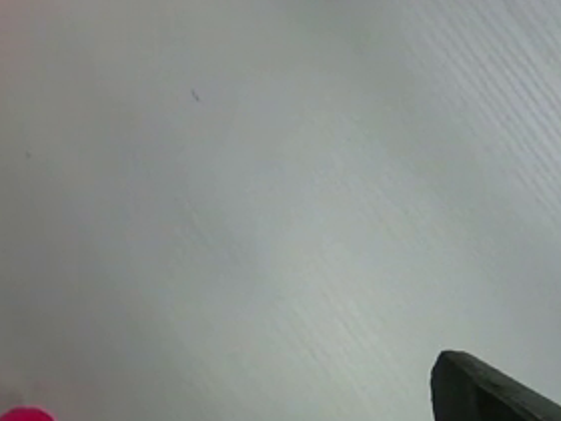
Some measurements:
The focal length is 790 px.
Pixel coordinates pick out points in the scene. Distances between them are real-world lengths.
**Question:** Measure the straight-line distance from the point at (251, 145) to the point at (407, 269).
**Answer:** 10 cm

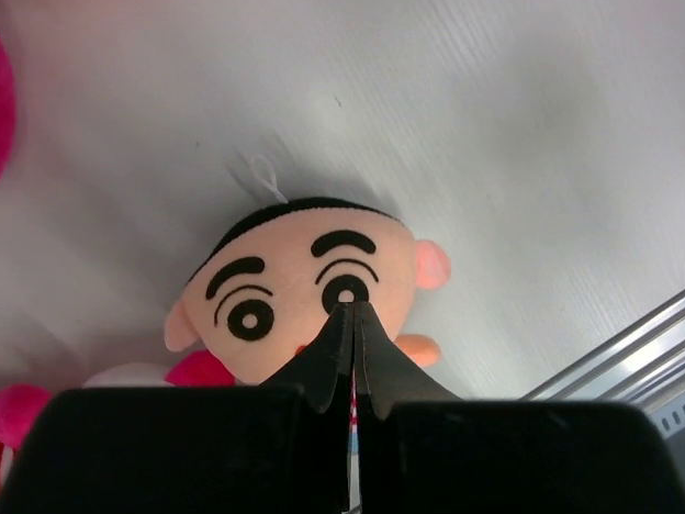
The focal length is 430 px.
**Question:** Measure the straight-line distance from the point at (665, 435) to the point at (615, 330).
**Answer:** 14 cm

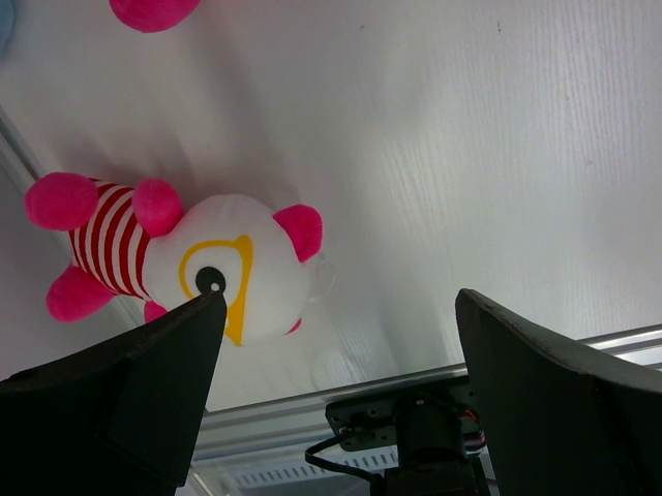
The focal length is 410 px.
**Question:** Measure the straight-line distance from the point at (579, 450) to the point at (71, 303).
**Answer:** 32 cm

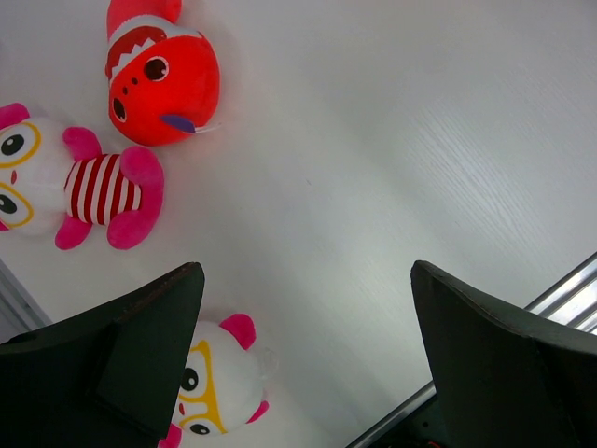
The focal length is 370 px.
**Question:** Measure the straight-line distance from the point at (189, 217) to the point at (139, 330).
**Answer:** 35 cm

